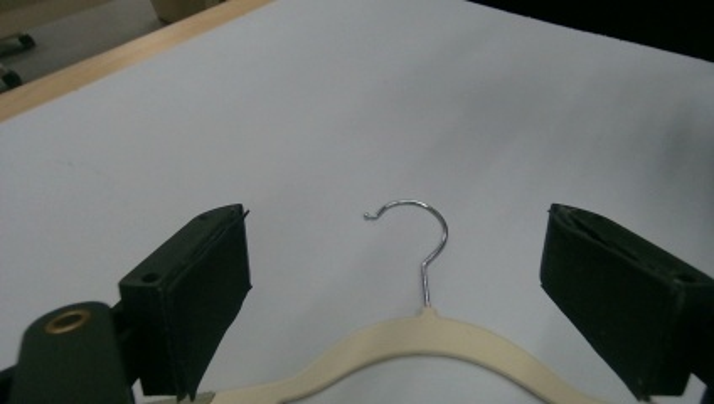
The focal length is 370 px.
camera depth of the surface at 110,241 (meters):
0.229
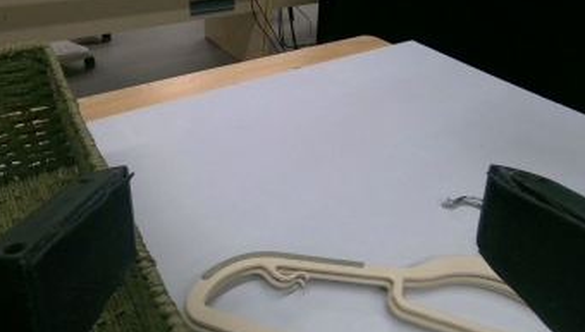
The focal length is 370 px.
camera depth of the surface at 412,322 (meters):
0.270
